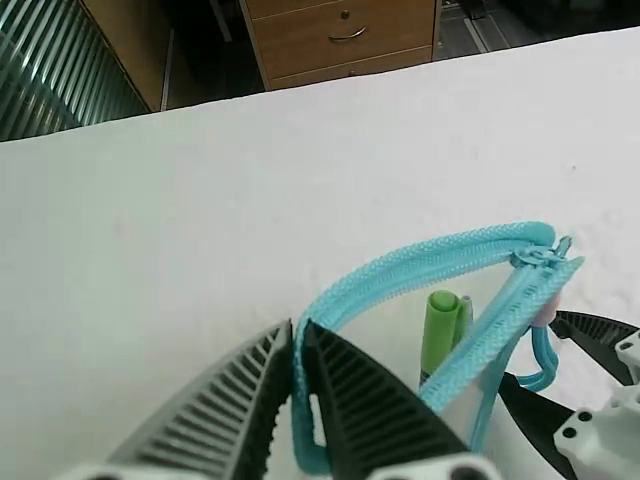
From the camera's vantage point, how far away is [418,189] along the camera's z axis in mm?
378

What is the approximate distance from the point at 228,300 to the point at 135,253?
0.317ft

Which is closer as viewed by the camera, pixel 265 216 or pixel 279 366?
pixel 279 366

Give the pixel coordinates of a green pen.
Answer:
[439,329]

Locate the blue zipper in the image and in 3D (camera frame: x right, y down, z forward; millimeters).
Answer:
(420, 263), at (30, 7, 138)

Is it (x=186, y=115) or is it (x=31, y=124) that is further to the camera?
(x=31, y=124)

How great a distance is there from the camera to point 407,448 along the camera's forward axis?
0.081 metres

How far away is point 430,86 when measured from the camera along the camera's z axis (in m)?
0.433

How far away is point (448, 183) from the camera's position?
1.240 feet

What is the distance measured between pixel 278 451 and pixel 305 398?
19.5 cm

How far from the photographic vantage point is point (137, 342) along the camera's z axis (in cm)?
33.9

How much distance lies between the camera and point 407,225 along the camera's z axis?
0.363m

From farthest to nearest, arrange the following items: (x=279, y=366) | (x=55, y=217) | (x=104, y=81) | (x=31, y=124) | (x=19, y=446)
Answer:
1. (x=104, y=81)
2. (x=31, y=124)
3. (x=55, y=217)
4. (x=19, y=446)
5. (x=279, y=366)

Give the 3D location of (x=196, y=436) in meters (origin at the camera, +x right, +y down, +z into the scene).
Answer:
(-0.023, 0.036, 0.084)

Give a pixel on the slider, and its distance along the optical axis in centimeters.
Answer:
[546, 257], 14.6 centimeters

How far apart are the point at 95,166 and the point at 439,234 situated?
325 mm

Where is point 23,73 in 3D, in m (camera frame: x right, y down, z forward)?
(-0.520, -0.292, 0.788)

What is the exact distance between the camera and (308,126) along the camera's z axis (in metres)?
0.428

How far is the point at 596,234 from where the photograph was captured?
340mm

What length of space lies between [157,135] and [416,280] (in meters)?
0.378
